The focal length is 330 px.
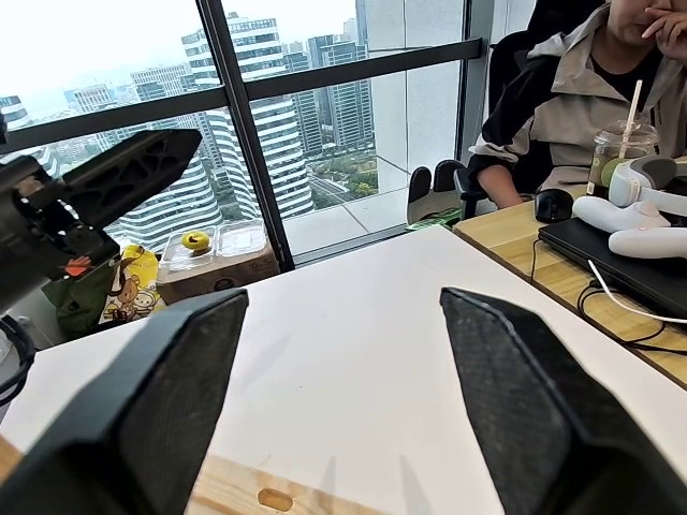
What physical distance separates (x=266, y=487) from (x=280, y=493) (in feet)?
0.045

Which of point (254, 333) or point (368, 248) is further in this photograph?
point (368, 248)

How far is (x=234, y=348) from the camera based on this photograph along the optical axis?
9.3cm

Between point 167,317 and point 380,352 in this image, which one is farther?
point 380,352

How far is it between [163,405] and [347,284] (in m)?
0.427

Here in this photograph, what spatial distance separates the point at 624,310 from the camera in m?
0.371

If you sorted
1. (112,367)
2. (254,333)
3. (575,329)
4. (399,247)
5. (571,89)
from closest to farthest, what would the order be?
(112,367)
(575,329)
(254,333)
(399,247)
(571,89)

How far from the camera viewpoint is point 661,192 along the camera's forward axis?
42.2 cm

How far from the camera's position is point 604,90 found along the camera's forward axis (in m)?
0.760

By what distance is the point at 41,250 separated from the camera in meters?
0.157

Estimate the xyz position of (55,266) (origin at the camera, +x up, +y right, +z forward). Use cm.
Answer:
(0.5, -14.2, 16.1)

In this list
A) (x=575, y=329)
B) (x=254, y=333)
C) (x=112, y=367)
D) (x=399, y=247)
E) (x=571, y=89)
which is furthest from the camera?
(x=571, y=89)

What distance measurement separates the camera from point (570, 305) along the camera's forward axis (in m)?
0.390

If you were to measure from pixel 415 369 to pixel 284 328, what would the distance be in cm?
17.8

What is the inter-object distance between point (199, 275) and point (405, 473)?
1.169 metres

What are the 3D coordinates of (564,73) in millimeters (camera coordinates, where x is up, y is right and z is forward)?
(482, 525, 774)

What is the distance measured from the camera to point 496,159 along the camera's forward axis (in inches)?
34.31

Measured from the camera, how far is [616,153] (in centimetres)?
54.9

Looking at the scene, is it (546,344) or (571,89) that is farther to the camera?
(571,89)

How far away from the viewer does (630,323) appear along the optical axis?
35.5 cm

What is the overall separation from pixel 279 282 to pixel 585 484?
0.487 meters

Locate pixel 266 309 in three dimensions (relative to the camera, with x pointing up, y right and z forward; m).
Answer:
(-0.048, -0.110, 0.471)
